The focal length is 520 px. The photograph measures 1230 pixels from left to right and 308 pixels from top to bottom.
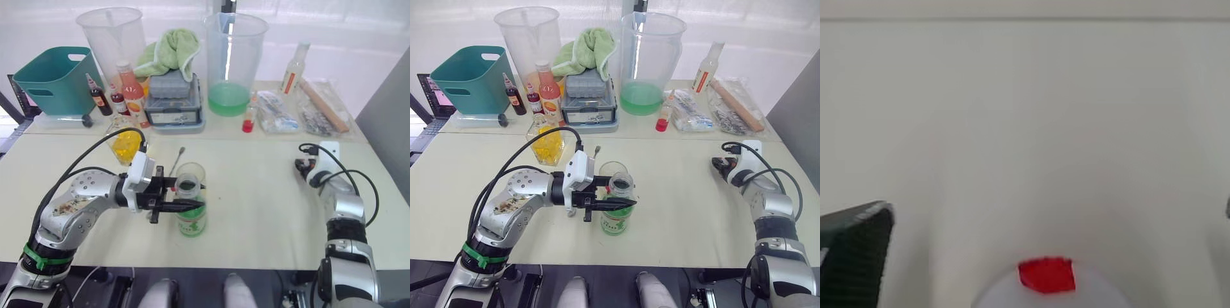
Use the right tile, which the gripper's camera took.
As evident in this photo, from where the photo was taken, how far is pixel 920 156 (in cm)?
13.8

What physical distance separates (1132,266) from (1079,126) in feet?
0.154

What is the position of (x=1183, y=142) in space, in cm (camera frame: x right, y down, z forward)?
(4.3, -0.3, 14.2)

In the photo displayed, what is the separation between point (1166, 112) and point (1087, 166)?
3.2cm

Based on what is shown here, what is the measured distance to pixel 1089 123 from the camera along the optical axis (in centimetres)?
14.7

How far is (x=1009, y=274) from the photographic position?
10.5cm

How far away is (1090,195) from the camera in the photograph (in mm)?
130

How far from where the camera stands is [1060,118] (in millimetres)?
148

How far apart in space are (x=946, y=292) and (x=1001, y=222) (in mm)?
22

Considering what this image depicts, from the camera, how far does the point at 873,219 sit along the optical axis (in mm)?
89

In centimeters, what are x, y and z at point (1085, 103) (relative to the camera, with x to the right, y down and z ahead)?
(1.8, -1.5, 15.3)

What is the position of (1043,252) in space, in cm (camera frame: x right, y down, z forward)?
(0.4, 2.3, 11.7)

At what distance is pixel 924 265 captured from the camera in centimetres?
11.6

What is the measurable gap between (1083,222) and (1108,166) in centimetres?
2.0

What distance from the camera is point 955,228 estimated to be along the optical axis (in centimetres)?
12.3

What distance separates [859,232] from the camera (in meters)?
0.082

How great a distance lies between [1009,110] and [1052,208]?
3.7 centimetres
